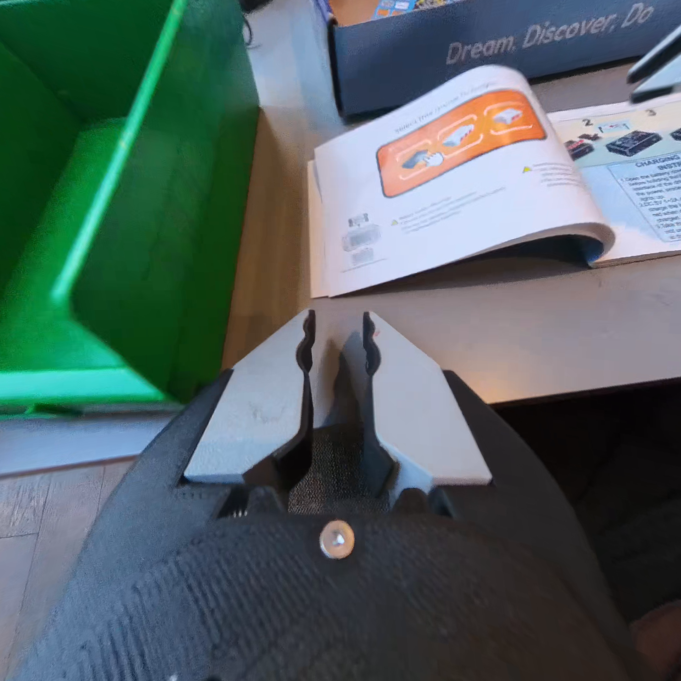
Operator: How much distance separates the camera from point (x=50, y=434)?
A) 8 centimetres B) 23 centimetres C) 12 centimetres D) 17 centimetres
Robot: D
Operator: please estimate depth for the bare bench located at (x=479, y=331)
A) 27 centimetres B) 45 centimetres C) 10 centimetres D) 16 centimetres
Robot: D
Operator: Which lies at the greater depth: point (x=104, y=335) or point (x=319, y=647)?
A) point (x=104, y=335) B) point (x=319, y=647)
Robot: A
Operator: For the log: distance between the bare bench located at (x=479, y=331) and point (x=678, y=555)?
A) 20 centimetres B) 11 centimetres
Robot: A
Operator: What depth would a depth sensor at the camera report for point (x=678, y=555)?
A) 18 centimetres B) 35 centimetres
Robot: A
